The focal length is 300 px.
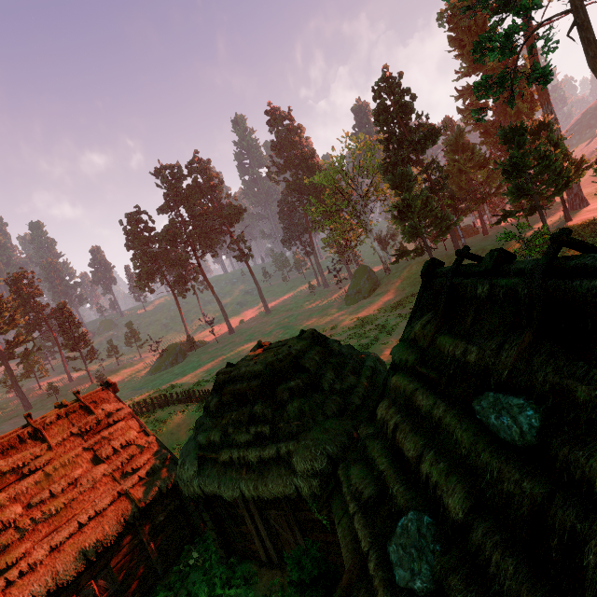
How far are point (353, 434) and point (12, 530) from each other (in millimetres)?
12403

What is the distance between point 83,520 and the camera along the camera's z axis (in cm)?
1110

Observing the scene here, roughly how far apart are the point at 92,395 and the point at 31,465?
3.67m

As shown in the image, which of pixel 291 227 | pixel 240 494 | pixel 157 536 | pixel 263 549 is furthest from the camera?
pixel 291 227

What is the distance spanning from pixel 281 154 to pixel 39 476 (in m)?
64.7

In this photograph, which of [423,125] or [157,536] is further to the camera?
[423,125]

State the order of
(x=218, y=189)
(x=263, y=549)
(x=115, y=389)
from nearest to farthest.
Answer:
(x=263, y=549)
(x=115, y=389)
(x=218, y=189)

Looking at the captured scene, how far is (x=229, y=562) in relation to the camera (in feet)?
35.3

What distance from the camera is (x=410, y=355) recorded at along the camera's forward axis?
6418 mm

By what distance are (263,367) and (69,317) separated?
61225 millimetres

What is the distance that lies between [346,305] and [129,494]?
1582 inches

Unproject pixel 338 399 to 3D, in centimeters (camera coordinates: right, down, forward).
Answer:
(126, 321, 948)

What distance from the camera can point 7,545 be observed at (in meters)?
10.1

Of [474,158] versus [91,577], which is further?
[474,158]

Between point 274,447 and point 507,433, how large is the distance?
660 centimetres

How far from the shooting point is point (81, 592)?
10.6m

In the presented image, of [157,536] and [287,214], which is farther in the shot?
[287,214]

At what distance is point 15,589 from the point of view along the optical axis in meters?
9.40

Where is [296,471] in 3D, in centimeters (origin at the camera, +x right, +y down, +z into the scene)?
(-6, 471, 812)

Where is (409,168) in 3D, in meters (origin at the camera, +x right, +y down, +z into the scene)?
(12.27, -14.32, 32.84)

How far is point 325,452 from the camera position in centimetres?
787

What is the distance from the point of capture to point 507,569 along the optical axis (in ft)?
9.91

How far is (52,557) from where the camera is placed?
33.5ft
